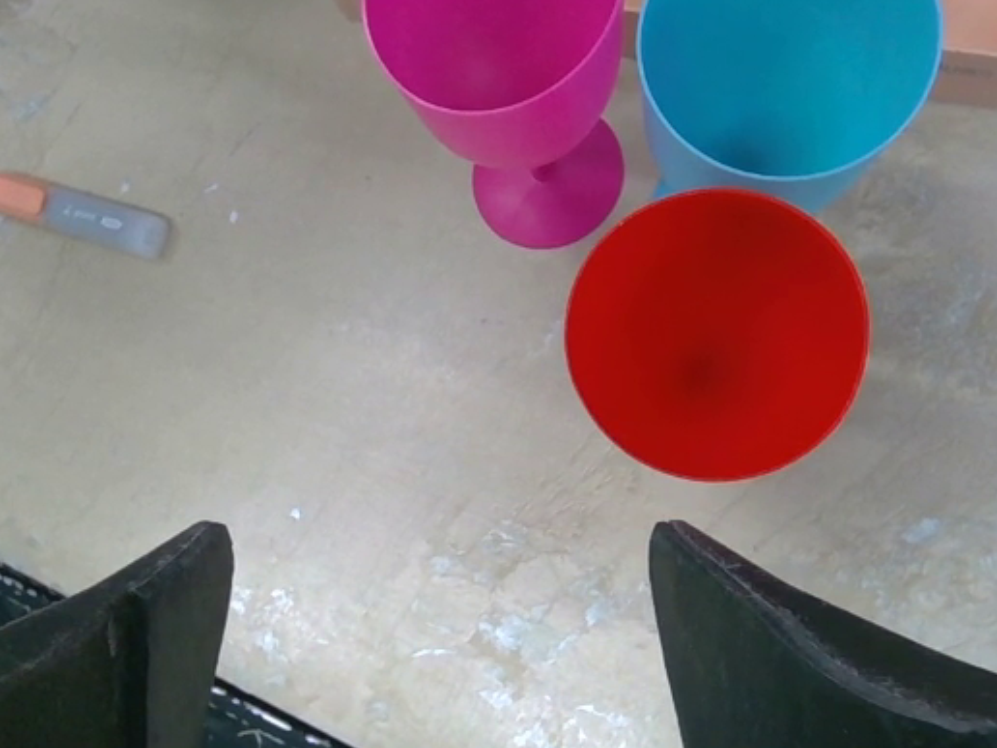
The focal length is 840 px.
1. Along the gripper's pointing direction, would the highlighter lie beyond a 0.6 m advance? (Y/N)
N.
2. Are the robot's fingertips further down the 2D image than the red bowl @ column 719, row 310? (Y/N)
Y.
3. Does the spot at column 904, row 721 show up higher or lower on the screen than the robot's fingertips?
The spot at column 904, row 721 is lower in the shot.
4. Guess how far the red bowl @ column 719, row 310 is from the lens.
0.279 m from the camera.
